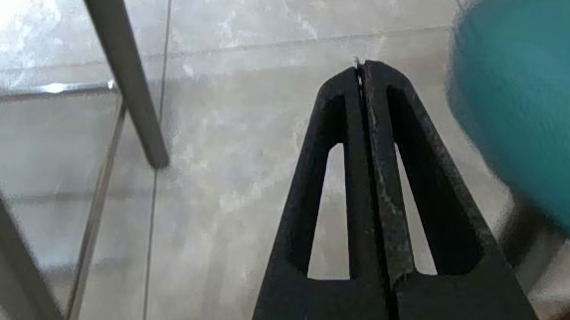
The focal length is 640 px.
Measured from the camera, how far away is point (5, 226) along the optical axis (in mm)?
501

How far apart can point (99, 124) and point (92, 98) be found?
0.238 feet

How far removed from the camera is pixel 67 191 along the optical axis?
3.322ft

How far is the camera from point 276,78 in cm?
116.2

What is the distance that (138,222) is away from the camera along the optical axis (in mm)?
963

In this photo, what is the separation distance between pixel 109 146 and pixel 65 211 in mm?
120

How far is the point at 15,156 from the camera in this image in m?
1.07

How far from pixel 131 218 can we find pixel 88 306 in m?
0.15

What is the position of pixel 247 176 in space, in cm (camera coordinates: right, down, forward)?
(-5.9, 2.4, 100.9)

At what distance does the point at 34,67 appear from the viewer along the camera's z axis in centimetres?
123.1

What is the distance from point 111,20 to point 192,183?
0.988ft

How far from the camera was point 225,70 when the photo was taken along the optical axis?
1189 mm

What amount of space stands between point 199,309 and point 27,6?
856mm

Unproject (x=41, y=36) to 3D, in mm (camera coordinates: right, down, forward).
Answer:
(-490, -250, 1296)

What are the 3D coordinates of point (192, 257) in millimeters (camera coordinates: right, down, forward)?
(-129, 135, 916)

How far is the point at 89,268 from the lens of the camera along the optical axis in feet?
3.00

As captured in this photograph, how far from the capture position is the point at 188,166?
103.1cm

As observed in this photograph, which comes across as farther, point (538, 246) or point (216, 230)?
point (216, 230)

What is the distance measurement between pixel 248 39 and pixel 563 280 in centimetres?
71.3
